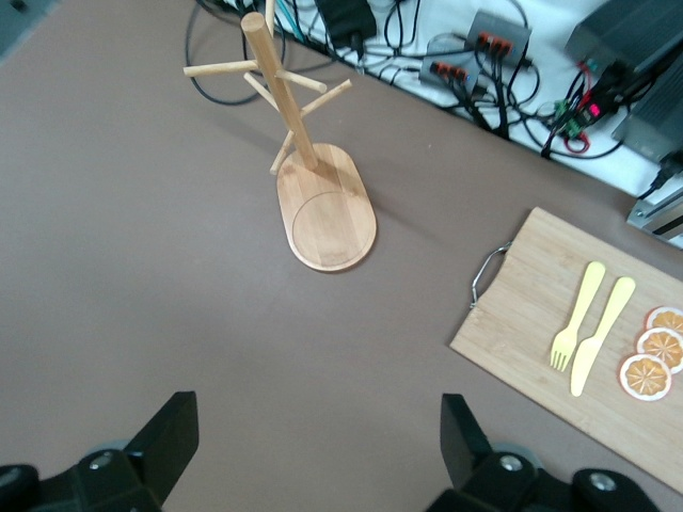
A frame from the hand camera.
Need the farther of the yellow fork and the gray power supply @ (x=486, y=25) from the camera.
The gray power supply is deeper.
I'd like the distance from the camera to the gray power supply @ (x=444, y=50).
I'd estimate 0.661 m.
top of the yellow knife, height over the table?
Its top is 0.026 m up.
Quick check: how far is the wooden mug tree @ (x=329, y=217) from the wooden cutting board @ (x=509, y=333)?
My estimate is 0.307 m.
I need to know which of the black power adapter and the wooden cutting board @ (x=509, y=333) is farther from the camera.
It's the black power adapter.
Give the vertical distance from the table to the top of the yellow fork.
It reaches 0.026 m.
